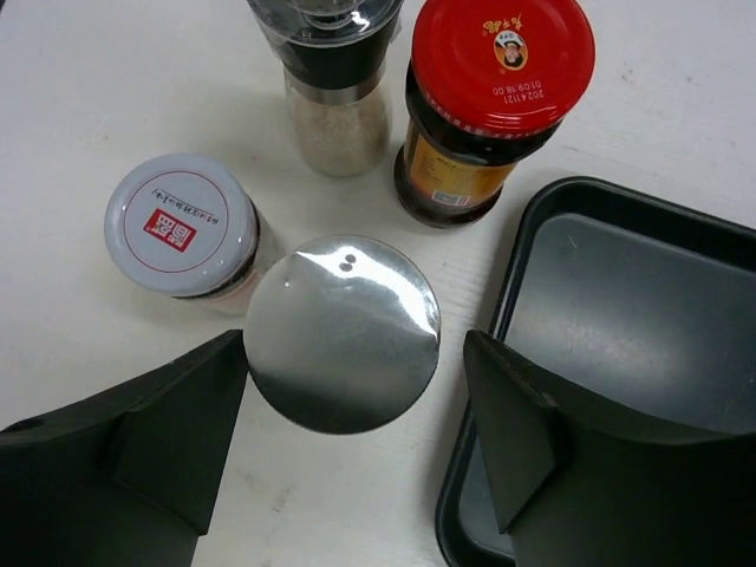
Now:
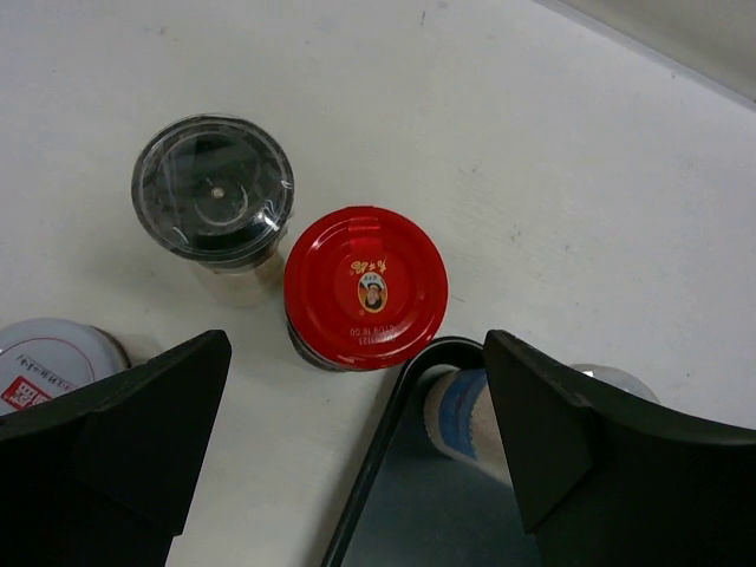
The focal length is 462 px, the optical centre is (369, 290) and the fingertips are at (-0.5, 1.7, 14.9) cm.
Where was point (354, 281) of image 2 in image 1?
[489, 41]
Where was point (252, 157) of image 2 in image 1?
out of view
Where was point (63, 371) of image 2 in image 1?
[196, 201]
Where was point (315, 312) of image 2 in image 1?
[453, 76]
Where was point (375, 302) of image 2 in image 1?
[515, 60]
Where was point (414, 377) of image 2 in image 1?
[534, 225]
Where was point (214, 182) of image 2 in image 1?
out of view
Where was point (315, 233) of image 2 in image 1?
[437, 3]
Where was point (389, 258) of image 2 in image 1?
[524, 13]
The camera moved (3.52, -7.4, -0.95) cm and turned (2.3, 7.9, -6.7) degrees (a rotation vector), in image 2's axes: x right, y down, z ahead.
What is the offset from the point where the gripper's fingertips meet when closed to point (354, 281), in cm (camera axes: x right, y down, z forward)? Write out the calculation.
Same point in image 1: (489, 41)
Lens distortion: small
With the camera's turn undone = (489, 41) rotated by (-2.3, -7.9, 6.7) degrees = (447, 82)
Parallax in y = 82 - 281 = -199 px
Pixels from centre = 82 - 290 = -208 px
Depth = (focal length * move down - pixels from centre * move ahead) / parallax = (462 * (-7.4) - (-208) * (-0.95)) / (-199) = (-3418.8 - 197.6) / (-199) = -3616.4 / (-199) = 18.2 cm
Right of the camera = (x - centre x) * depth / focal length = (354 - 369) * 18.2 / 462 = -0.6 cm
Down from the camera = (y - centre y) * depth / focal length = (281 - 290) * 18.2 / 462 = -0.4 cm
Offset = (right, down, depth) - fingertips = (-0.6, -0.4, 18.2) - (-0.5, 1.7, 14.9) = (-0.1, -2.1, 3.3) cm
If I closed now, would that point be between the fingertips? no
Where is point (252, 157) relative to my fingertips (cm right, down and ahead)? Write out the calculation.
Same point in image 1: out of view, so can't triangulate
Estimated depth ~ 18.5 cm
Right of the camera = (x - centre x) * depth / focal length = (252 - 369) * 18.5 / 462 = -4.7 cm
Down from the camera = (y - centre y) * depth / focal length = (157 - 290) * 18.5 / 462 = -5.3 cm
Offset = (right, down, depth) - fingertips = (-4.7, -5.3, 18.5) - (-0.5, 1.7, 14.9) = (-4.2, -7.0, 3.6) cm
If I closed now, would that point be between the fingertips? no
